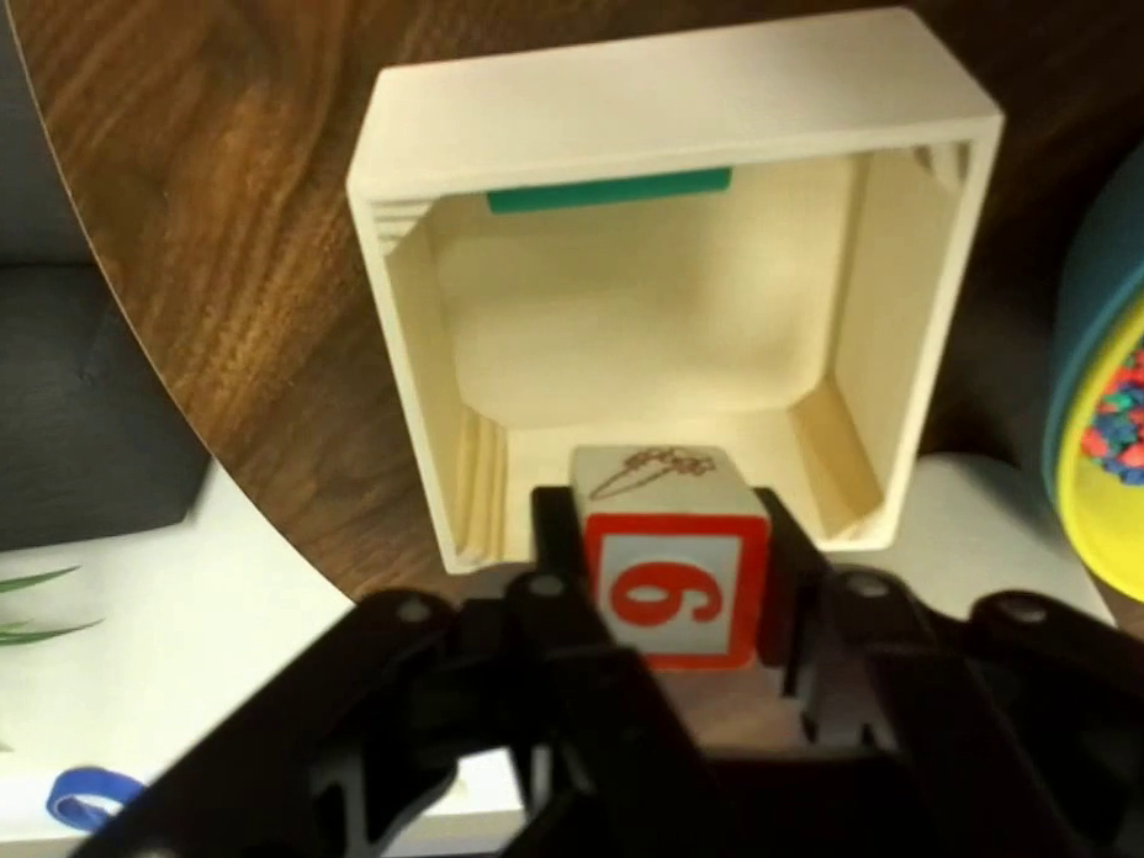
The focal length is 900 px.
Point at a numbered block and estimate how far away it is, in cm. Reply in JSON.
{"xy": [672, 587], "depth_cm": 14.8}
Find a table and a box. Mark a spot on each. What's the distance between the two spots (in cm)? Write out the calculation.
Table: at (244, 270), depth ≈ 28.1 cm
Box: at (640, 308), depth ≈ 28.7 cm
Difference in the image plane ≈ 12.4 cm
Depth difference = 28.7 - 28.1 = 0.6 cm
Straight-line distance = √(difference in the image plane² + depth difference²) = √(12.4² + 0.6²) = 12.4 cm
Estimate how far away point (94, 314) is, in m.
1.022
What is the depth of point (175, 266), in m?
0.281
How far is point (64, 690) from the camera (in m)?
1.051
